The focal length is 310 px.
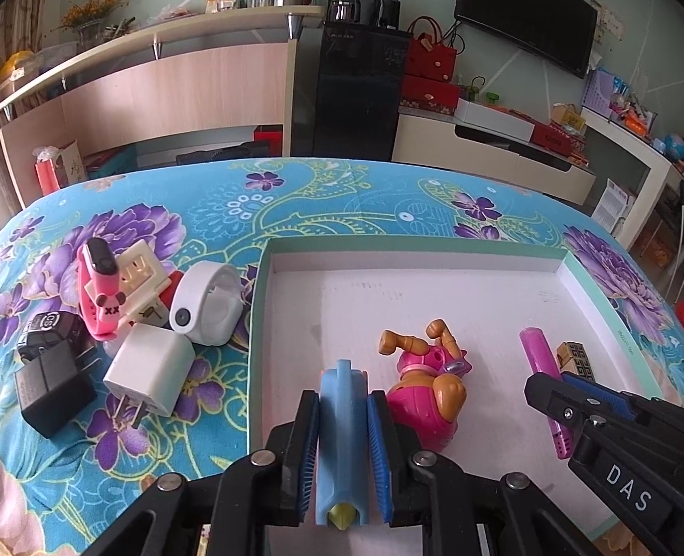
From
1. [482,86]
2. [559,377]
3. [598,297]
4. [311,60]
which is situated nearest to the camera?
[559,377]

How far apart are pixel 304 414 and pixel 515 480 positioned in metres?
0.072

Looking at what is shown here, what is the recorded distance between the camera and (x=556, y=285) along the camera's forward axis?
25.8 cm

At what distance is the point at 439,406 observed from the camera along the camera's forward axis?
0.386 feet

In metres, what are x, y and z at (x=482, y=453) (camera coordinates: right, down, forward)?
(0.078, 0.093, 0.136)

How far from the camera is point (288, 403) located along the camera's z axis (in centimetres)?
15.2

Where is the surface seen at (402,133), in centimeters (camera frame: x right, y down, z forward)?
(25.4, -62.7, 120.4)

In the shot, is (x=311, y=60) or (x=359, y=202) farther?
(x=311, y=60)

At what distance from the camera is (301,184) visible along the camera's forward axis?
0.327 meters

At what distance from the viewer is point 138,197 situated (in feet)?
1.004

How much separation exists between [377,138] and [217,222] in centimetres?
110.5

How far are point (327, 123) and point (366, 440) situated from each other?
49.15 inches

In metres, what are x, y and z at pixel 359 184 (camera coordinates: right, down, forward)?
(0.019, -0.106, 0.339)

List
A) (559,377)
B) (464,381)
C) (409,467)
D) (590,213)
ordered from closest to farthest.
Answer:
(409,467)
(559,377)
(464,381)
(590,213)

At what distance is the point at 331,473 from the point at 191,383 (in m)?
0.105

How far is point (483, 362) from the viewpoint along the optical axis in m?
0.183

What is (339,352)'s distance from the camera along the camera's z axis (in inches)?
7.10

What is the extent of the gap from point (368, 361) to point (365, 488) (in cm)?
8.8

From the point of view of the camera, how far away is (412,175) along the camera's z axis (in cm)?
37.6

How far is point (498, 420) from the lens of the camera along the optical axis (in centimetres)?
15.1

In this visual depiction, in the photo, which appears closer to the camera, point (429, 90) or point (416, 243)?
point (416, 243)

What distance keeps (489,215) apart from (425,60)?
50.03 inches
